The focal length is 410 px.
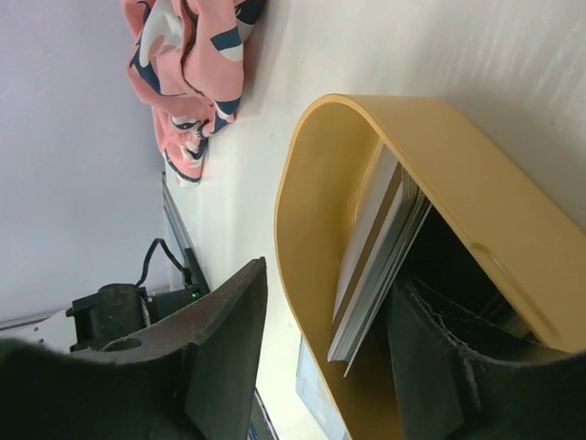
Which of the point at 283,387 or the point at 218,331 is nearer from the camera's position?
the point at 218,331

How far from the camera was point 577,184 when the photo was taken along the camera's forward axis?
0.102 m

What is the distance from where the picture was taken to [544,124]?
0.353 feet

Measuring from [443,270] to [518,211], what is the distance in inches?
1.51

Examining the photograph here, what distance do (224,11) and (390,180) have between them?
161 mm

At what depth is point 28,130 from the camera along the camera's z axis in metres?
0.647

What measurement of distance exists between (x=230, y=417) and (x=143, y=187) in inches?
28.94

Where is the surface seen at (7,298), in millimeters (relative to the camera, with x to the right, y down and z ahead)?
(-513, 141, 783)

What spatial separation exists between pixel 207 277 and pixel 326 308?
1.345 feet

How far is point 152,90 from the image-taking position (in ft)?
1.110

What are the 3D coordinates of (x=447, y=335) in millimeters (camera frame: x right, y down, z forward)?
(30, 22, 77)

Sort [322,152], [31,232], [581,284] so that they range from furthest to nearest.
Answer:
[31,232] > [322,152] > [581,284]

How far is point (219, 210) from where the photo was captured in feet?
1.469

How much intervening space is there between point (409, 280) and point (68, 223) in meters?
0.768

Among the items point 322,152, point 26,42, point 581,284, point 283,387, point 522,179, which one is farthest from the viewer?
point 26,42

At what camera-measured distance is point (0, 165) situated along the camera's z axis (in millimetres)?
658

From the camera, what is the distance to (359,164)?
0.168 m

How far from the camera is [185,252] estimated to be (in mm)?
626

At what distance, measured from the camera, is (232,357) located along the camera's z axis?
97 mm

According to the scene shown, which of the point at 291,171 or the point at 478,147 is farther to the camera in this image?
the point at 291,171

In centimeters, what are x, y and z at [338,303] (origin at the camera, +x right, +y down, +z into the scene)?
(1.8, 3.4, 16.5)

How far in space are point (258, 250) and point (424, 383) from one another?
271 millimetres

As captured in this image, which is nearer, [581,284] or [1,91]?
[581,284]
